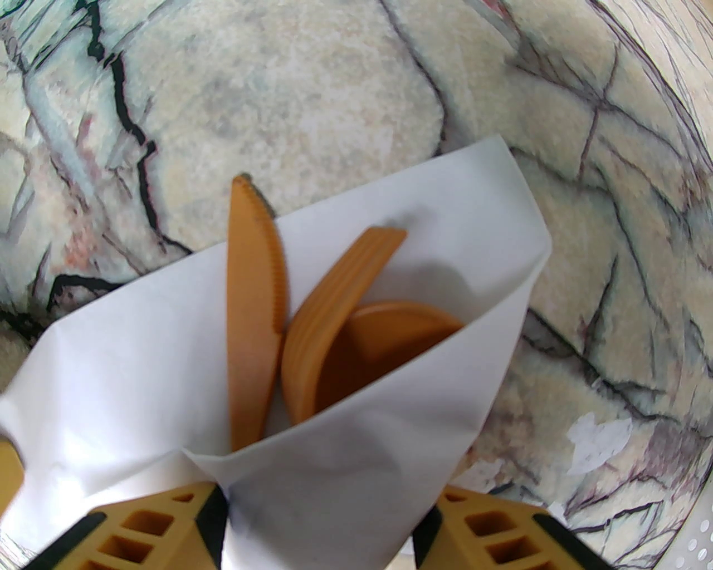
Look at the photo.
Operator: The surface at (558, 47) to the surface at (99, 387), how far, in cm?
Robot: 17.4
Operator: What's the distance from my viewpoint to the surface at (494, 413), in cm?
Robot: 8.9
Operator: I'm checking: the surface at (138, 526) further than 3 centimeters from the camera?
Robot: yes
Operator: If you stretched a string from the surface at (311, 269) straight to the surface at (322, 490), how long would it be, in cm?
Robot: 4.9
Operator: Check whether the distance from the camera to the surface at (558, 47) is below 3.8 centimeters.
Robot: no
